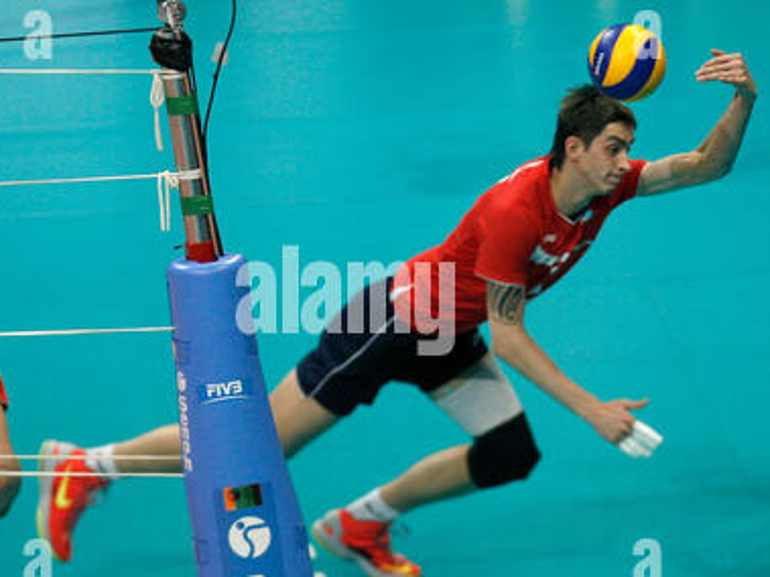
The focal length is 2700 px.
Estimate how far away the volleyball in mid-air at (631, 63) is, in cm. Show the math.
Opposite edges: (587, 62), (666, 62)
Physical size ≈ 27.4 cm
Size in the image = 666 - 587 = 79 px
Depth = focal length × physical size / size in the image = 2700 × 27.4 / 79 = 936.5 cm
